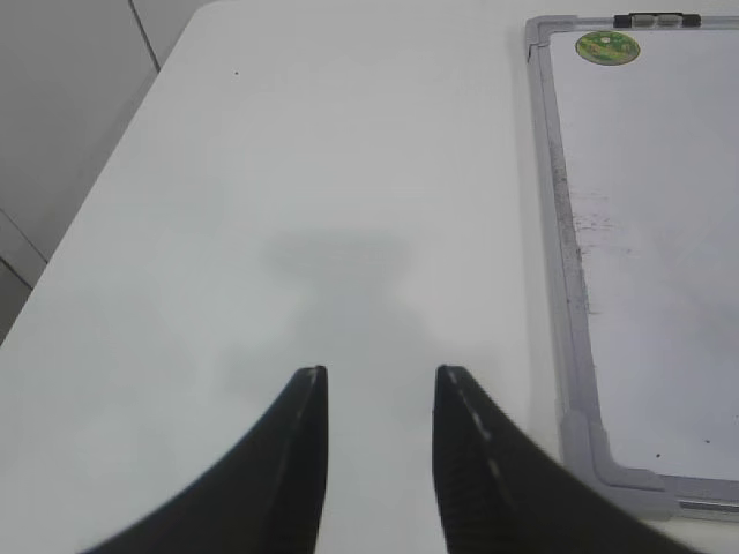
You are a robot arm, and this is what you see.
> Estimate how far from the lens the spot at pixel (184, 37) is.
604 mm.
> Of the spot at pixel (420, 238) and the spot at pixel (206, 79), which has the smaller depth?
The spot at pixel (420, 238).
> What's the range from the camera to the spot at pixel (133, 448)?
326 mm.
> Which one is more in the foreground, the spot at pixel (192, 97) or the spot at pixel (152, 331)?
The spot at pixel (152, 331).
